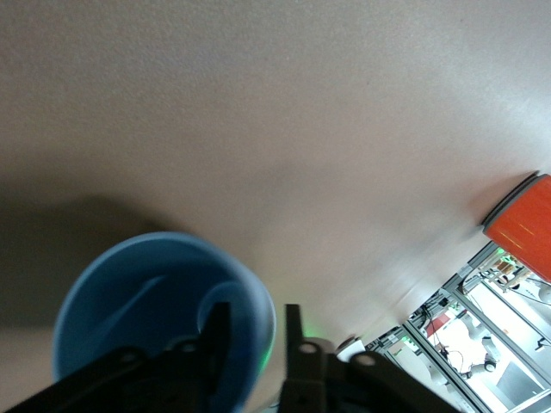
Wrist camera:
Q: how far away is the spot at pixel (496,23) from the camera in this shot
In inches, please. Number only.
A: 8.0
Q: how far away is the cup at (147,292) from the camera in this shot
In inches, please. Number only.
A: 6.3
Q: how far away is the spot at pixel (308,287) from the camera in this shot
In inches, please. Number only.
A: 13.4
